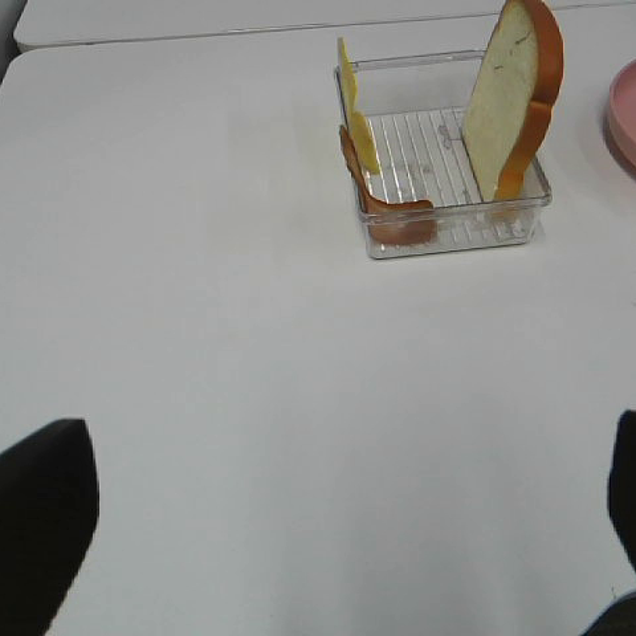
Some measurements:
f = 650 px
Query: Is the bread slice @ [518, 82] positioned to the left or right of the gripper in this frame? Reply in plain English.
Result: Horizontally, the bread slice @ [518, 82] is offset from the gripper to the right.
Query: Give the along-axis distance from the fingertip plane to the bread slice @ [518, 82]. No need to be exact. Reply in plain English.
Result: The gripper's remaining advance to be level with the bread slice @ [518, 82] is 36 centimeters.
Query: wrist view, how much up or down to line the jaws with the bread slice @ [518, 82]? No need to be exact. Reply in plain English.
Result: On the wrist cam picture, the bread slice @ [518, 82] is away from where the fingers aim, vertically, by 4 centimeters up.
